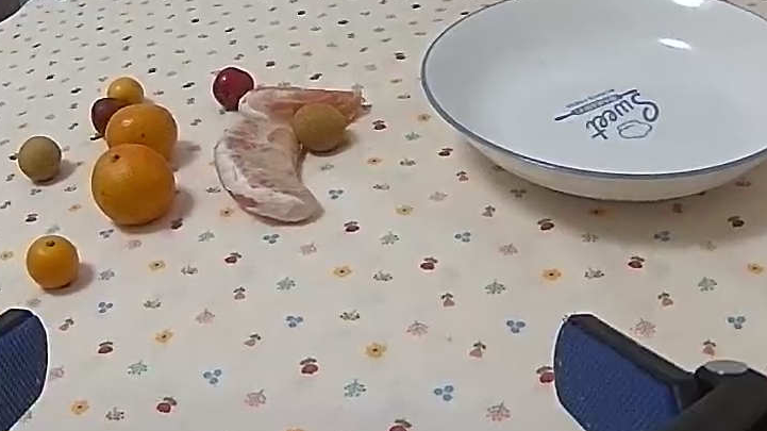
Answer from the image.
Would the left-right distance between the tan round fruit at column 318, row 123 and the small orange at column 129, row 177 start shrinking if the tan round fruit at column 318, row 123 rolled toward the right of the picture?
Answer:
no
If this photo were rotated a full 360 degrees, would the small orange at column 129, row 177 end up to the left or right of the tan round fruit at column 318, row 123?
Answer:
left
